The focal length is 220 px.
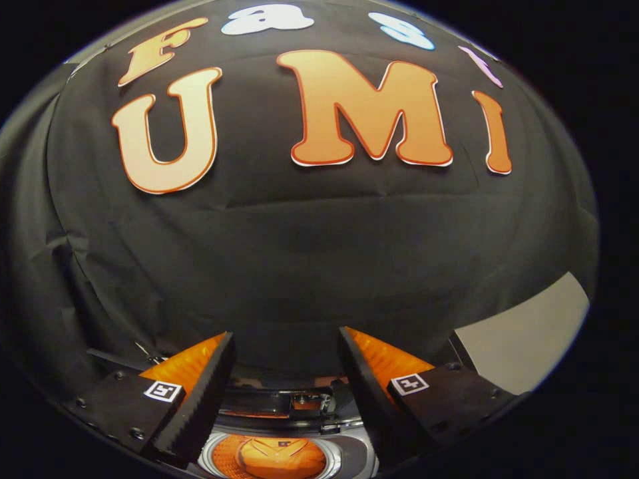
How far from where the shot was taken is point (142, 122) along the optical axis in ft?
1.025

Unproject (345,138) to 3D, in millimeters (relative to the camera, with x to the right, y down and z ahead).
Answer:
(58, -229, 392)

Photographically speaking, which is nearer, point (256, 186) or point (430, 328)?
point (256, 186)

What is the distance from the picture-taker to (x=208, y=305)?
0.585 meters

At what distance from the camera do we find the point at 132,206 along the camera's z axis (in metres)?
0.422

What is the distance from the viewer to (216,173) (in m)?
0.407

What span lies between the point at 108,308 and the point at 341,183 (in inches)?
33.93

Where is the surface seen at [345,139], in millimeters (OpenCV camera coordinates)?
(58, -228, 393)

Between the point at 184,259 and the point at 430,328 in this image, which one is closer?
the point at 184,259

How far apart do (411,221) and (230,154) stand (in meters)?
0.437

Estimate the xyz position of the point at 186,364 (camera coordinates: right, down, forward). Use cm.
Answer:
(-6.6, 7.6, 7.9)

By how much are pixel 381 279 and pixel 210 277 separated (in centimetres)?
46.4

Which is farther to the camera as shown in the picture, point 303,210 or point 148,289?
point 148,289

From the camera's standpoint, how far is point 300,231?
1.591ft

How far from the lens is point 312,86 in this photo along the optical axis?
1.085 ft

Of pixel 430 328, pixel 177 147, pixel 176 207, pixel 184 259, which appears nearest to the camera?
pixel 177 147

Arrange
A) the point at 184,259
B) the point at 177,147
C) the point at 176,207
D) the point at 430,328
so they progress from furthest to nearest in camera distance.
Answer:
the point at 430,328
the point at 184,259
the point at 176,207
the point at 177,147

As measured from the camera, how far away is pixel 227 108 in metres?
0.338

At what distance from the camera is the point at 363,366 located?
3.60 inches

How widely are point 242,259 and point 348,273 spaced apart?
26.9cm

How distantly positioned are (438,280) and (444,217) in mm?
225

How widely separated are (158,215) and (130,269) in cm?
28.6

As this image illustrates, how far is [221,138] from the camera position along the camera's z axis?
1.216ft
